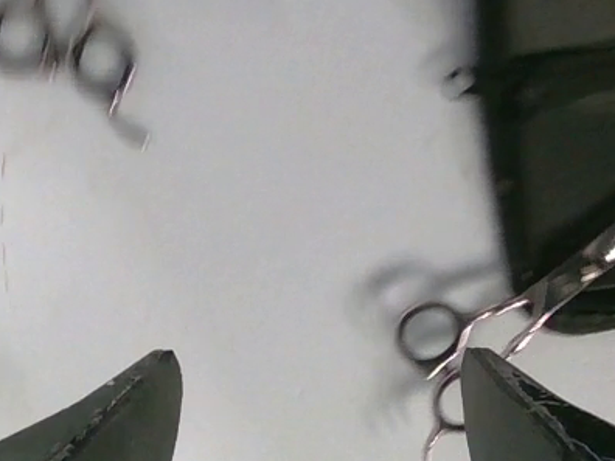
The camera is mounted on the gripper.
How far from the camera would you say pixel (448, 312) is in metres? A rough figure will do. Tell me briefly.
Close to 0.26 m.
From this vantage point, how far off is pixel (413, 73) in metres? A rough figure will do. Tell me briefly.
Depth: 0.25 m.
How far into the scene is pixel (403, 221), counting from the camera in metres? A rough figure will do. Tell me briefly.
Approximately 0.26 m.
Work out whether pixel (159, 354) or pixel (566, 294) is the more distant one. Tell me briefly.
Pixel (566, 294), it's more distant.
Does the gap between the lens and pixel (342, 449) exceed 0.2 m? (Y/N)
Y.
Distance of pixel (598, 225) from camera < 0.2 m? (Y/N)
N.
